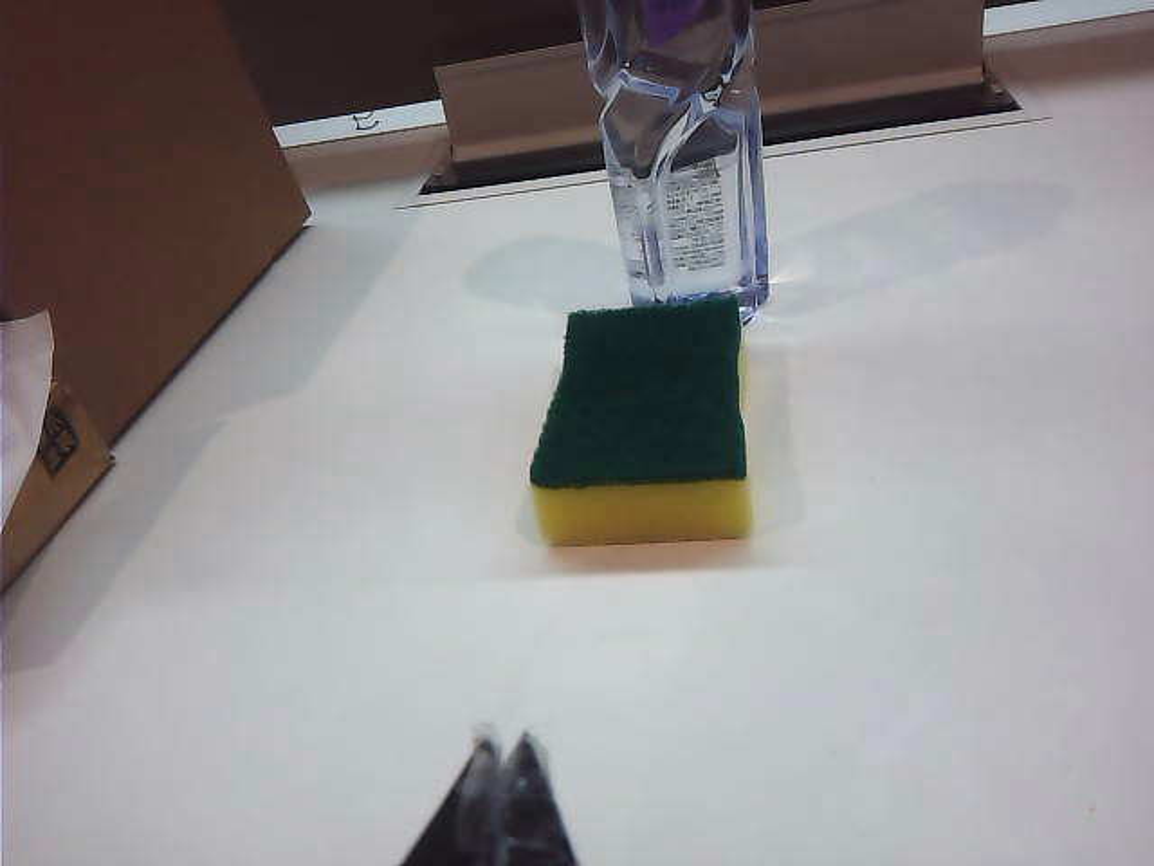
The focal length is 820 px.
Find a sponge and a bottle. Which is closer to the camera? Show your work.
Sponge: pixel (639, 460), depth: about 26.0 cm
Bottle: pixel (671, 62), depth: about 28.6 cm
Compare the depths: 26.0 < 28.6
Answer: sponge
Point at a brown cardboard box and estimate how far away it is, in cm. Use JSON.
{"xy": [74, 459], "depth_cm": 34.4}
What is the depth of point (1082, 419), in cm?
27.4
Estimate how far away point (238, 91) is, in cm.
47.8
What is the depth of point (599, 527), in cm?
26.8
